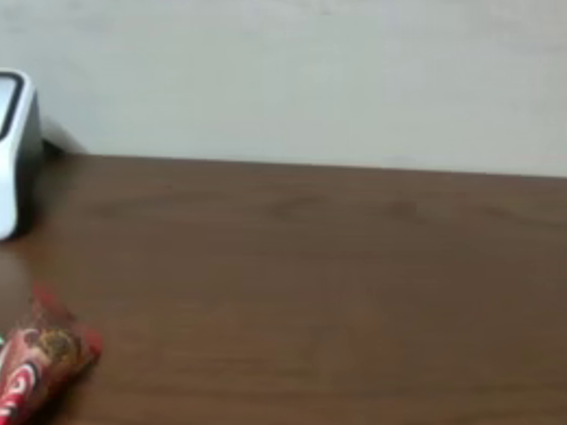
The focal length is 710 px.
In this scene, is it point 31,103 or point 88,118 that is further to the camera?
point 88,118

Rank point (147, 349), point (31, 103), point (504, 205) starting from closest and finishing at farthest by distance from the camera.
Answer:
point (147, 349)
point (31, 103)
point (504, 205)

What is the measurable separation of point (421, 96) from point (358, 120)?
54 millimetres

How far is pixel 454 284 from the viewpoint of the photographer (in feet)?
1.507

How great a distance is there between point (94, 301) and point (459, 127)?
1.124ft

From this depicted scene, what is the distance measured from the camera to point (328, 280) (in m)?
0.456

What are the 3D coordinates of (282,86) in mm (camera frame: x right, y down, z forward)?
(-2, -103, 591)

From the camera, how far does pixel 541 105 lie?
597 millimetres

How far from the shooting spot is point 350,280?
457 mm

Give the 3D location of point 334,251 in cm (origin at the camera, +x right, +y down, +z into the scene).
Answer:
(3.4, 2.7, 48.9)

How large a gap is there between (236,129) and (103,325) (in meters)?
0.256

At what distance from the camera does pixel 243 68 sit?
0.584 m

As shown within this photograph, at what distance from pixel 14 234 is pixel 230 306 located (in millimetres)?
167

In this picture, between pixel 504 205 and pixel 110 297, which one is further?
pixel 504 205

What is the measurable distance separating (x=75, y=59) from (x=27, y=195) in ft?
0.466

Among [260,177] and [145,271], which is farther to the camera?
[260,177]

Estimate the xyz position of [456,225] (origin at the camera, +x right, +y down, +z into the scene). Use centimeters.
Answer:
(12.7, 1.0, 53.2)

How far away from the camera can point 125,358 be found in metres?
0.373

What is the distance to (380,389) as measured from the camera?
1.194ft

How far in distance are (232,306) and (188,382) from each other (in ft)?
0.240

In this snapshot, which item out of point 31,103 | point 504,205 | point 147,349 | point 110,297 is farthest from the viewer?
point 504,205

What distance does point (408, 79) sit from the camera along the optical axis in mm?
588

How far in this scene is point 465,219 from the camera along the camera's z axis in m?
0.544
